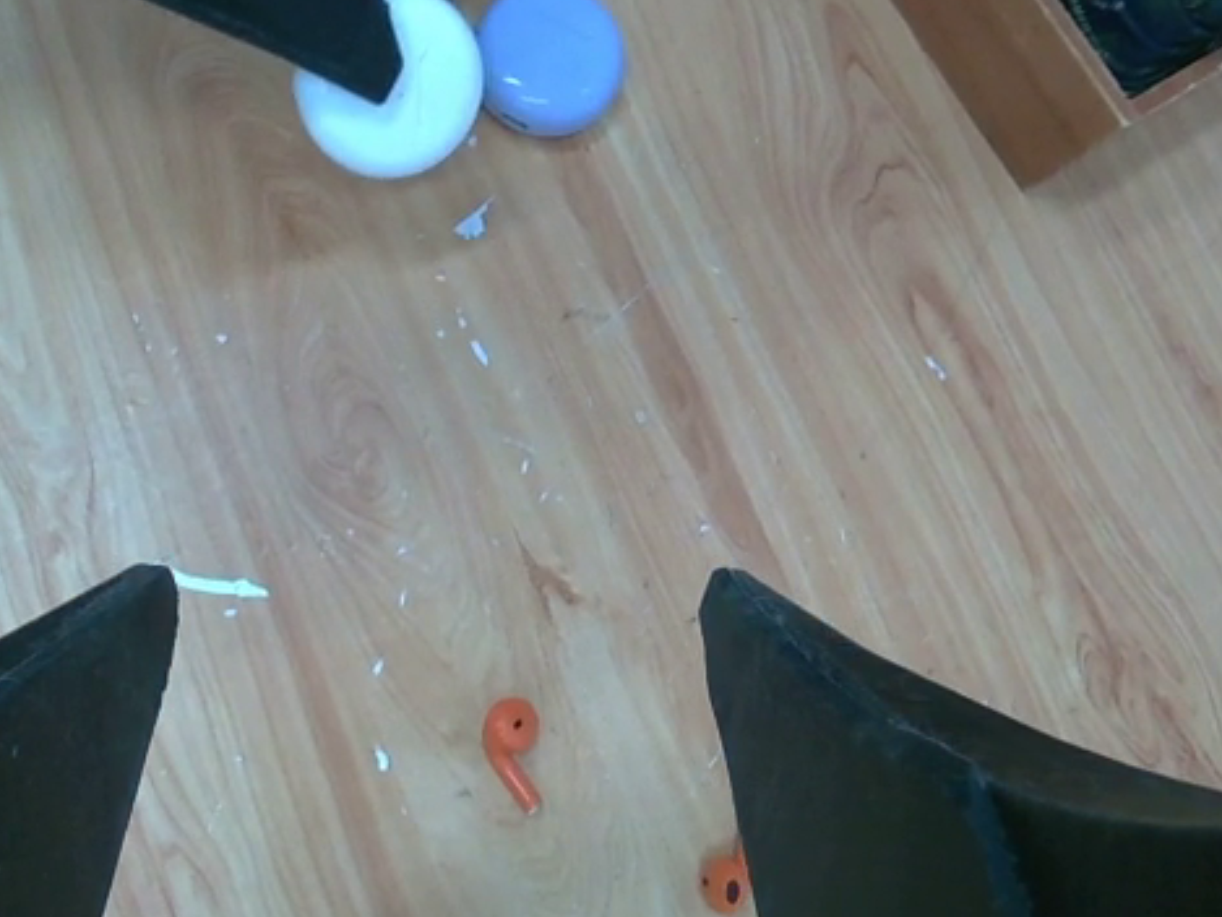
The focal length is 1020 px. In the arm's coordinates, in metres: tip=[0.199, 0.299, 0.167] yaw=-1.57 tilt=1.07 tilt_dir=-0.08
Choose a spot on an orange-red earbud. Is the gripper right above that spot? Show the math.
Orange-red earbud: at (514, 722)
Spot straight below the gripper: (385, 628)
Offset right in the picture ≈ 0.037 m
Offset up in the picture ≈ -0.027 m
Picture right, in the arm's axes = (cos(yaw), sin(yaw)) = (cos(-1.57), sin(-1.57)) = (0.001, -1.000)
Picture up, in the arm's axes = (-sin(yaw), cos(yaw)) = (1.000, 0.001)
Move = offset right × picture right + offset up × picture up = 0.037 × (0.001, -1.000) + (-0.027) × (1.000, 0.001) = (-0.027, -0.037) m
Goal = tip + move = (0.199, 0.299) + (-0.027, -0.037) = (0.172, 0.262) m
Length of the move = √((-0.027)² + (-0.037)²) = 0.046 m
Lined up (within 0.02 m)? 0.046 ≥ 0.02, so no
